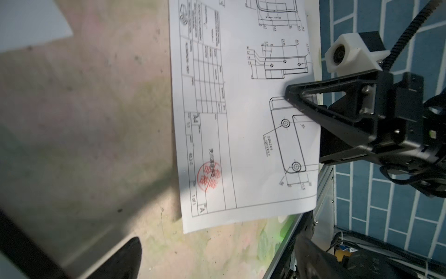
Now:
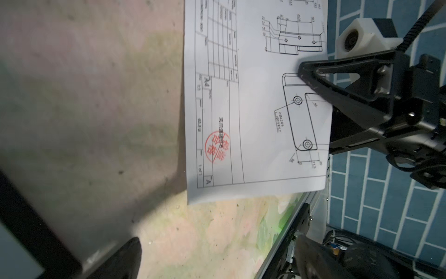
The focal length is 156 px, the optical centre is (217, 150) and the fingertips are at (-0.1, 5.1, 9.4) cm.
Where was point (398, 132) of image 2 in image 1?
[386, 148]
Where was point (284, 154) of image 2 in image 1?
[273, 178]
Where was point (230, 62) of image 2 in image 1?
[217, 96]
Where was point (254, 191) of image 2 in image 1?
[247, 215]
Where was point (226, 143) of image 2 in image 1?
[217, 171]
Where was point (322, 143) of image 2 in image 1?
[311, 164]
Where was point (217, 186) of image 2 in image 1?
[211, 212]
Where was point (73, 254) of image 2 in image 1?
out of view
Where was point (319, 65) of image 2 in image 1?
[305, 88]
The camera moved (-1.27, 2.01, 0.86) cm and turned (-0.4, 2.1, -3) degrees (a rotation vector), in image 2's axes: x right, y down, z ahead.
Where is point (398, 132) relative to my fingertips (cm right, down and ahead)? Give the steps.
Same point in image 1: (386, 148)
Lens distortion: small
With the camera's turn undone = (386, 148) rotated by (0.4, -2.1, 3) degrees = (374, 155)
Shift in x = 374 - 398 = -24 px
Pixels from centre = 374 - 217 = 157 px
Depth = (focal length · move right - pixels from centre · move ahead) / shift = (156 · (-1.27) - 157 · 0.86) / (-24) = (-198.12 - 135.02) / (-24) = -333.14 / (-24) = 13.9 cm
Right of the camera = (x - centre x) · depth / focal length = (398 - 217) · 13.9 / 156 = 16.1 cm
Down from the camera = (y - centre y) · depth / focal length = (132 - 150) · 13.9 / 156 = -1.6 cm
Offset = (right, down, depth) - fingertips = (16.1, -1.6, 13.9) - (-0.1, 5.1, 9.4) = (16.2, -6.7, 4.5) cm
Would the fingertips close on that exact spot? no
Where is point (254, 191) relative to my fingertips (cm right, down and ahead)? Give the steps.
Same point in image 1: (247, 215)
Lens distortion: small, but non-square pixels can throw off triangulation
Depth ≈ 13.7 cm
Right of the camera ≈ 3.3 cm
Down from the camera ≈ 3.3 cm
Offset = (right, down, depth) - fingertips = (3.3, 3.3, 13.7) - (-0.1, 5.1, 9.4) = (3.4, -1.8, 4.3) cm
Would the fingertips close on that exact spot? no
